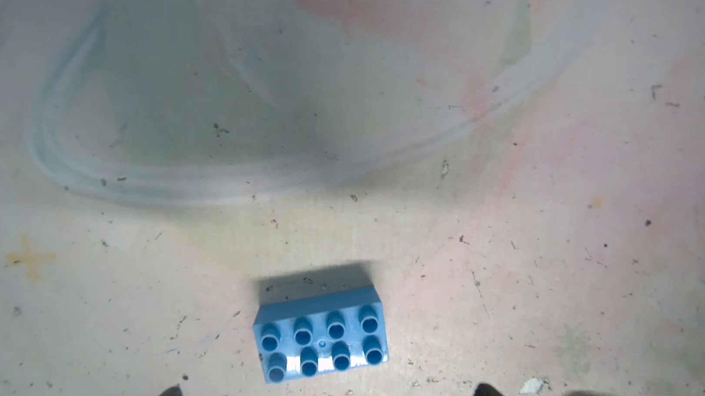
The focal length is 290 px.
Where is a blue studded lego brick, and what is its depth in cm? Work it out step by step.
Position in the image: (292, 358)
Edge pixels: (257, 346), (384, 324)
Apparent size = √((384 - 257)² + (346 - 324)²) = 129 px
True size ≈ 6.2 cm
Depth = focal length × true size / apparent size = 290 × 6.2 / 129 = 13.9 cm
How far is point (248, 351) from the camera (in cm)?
16.6
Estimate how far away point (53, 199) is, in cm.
14.5
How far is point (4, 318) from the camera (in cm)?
15.6
